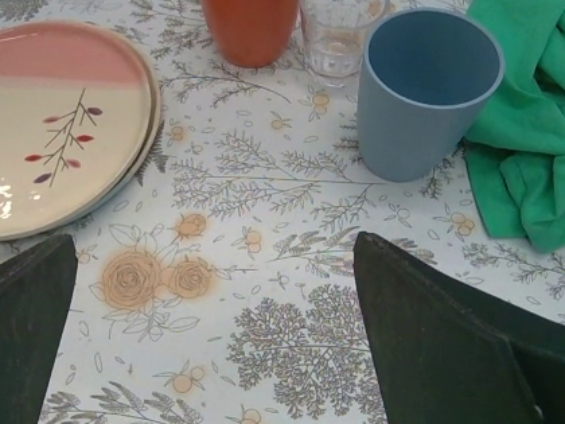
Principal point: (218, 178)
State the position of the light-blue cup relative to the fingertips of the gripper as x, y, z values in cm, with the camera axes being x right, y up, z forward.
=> [14.3, 9.3, 19.3]
